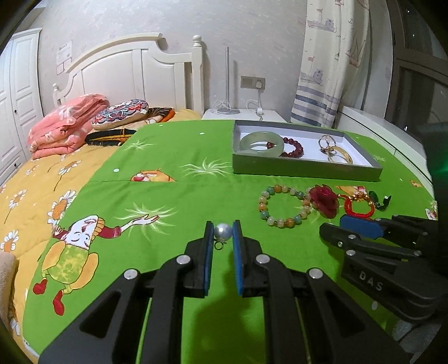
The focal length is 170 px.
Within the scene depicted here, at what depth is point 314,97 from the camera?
79.6cm

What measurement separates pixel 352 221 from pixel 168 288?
0.185 m

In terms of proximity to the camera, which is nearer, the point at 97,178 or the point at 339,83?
the point at 97,178

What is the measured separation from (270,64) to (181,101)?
2.274 ft

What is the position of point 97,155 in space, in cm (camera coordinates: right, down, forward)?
(-62.1, -14.2, 68.5)

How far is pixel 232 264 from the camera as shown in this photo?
14.5 cm

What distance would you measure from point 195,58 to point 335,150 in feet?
3.423

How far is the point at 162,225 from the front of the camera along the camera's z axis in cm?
17.9

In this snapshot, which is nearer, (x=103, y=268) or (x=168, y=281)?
(x=168, y=281)

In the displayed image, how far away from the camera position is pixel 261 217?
18.6 centimetres

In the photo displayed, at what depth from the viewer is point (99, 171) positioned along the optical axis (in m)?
0.263

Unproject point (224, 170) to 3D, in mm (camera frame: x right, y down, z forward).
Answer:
(1, -22, 262)

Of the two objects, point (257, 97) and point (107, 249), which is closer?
point (107, 249)

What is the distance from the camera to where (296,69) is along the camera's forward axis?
38.06 inches

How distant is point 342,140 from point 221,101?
0.979 metres

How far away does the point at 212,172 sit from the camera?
25.7 cm

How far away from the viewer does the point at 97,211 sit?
18.6cm
